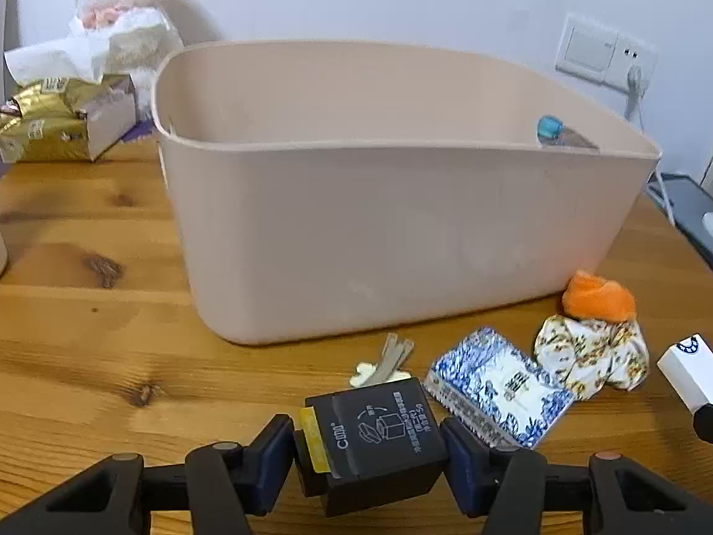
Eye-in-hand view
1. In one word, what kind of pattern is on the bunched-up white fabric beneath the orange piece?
Floral
2. To grasp the small black box at (374, 444), what opening width is needed? Give it in inches. Answer in JSON.
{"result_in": 1.6}
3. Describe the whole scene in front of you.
My gripper is holding a small black box with white printing and a yellow strip above a wooden table. Behind it is a big pale beige bin, with a blue-and-white packet and some bunched fabric in front of it. A gold package and white crumpled material are at the back left, and a switch and socket are on the wall at the back right.
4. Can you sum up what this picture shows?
It shows a gripper holding a small black box over a wooden table, with a pale beige bin and several small items nearby.
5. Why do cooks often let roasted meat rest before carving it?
Resting helps the meat hold on to more of its juices when it is cut.
6. Determine the distance from the blue-and-white tissue pack at (497, 386) to the small black box at (374, 444). Give it in inches. Answer in JSON.
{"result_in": 4.0}
